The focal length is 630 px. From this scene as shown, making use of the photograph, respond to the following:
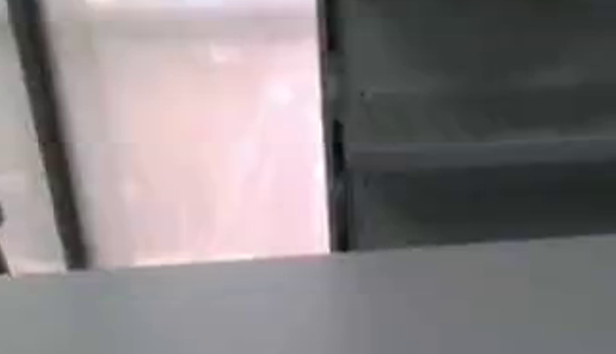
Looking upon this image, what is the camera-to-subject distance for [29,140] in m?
1.675

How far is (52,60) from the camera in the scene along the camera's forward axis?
1611 millimetres

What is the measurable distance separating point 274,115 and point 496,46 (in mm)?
557

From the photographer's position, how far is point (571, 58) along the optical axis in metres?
1.334

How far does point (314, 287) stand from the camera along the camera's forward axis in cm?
44.6

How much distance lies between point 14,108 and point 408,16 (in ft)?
3.279

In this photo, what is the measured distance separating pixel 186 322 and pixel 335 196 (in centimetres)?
55.2

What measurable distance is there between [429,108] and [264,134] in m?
0.494

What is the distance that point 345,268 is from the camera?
1.549ft

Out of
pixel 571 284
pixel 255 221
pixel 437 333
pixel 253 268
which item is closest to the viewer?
pixel 437 333

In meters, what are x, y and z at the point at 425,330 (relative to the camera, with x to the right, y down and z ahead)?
(0.074, 0.095, 0.381)

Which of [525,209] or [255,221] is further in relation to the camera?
[255,221]

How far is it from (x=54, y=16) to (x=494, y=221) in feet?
3.714

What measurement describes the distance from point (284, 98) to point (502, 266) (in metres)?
1.156

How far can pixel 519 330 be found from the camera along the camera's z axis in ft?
1.220

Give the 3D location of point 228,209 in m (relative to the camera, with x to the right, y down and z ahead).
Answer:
(-0.200, 0.087, 1.666)

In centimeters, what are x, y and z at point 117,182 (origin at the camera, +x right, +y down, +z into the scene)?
(-48.1, 1.9, 168.2)

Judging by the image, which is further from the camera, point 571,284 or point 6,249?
point 6,249

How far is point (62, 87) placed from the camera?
1.627 m

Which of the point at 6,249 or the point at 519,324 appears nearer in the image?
the point at 519,324

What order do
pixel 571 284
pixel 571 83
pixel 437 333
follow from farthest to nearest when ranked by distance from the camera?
1. pixel 571 83
2. pixel 571 284
3. pixel 437 333

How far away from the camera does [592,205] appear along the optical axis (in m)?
1.394

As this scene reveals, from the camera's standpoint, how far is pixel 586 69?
52.87 inches
